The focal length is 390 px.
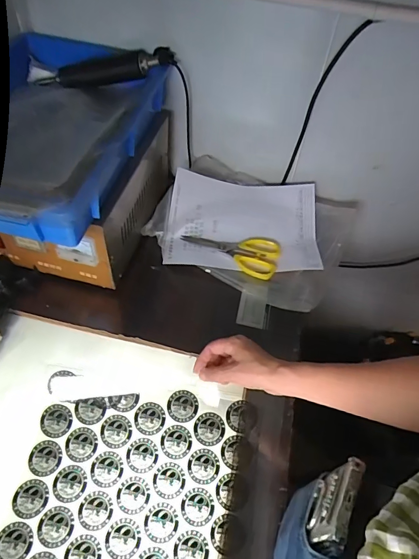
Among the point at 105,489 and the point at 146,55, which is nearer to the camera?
the point at 105,489

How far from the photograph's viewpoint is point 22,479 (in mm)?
480

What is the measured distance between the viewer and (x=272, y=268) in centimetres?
71.0

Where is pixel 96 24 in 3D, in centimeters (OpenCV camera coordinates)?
(-19.4, -43.4, 66.1)

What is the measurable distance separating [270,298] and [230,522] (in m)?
0.338

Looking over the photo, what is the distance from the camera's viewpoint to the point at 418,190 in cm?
78.7

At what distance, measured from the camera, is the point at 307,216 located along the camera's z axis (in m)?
0.772

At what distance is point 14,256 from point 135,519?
0.431 metres

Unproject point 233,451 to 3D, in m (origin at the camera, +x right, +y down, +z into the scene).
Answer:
(0.031, 0.226, 0.508)

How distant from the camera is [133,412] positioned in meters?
0.516

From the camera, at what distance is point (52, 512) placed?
1.517ft

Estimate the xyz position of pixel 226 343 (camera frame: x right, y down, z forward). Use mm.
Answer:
(22, 83, 506)

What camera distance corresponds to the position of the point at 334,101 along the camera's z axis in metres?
0.695

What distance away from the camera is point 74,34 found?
2.258 feet

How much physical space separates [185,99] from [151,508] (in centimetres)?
64.3

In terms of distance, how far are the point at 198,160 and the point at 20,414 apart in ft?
1.829

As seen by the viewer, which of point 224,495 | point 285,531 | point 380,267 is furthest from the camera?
point 380,267

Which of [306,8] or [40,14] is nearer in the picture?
[306,8]

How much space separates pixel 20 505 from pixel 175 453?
0.632 feet

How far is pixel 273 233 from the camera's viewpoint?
753 mm

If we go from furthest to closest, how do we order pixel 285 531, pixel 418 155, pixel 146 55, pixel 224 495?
pixel 418 155
pixel 146 55
pixel 224 495
pixel 285 531

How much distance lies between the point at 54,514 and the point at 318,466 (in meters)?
0.946

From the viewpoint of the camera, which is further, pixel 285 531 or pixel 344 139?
pixel 344 139
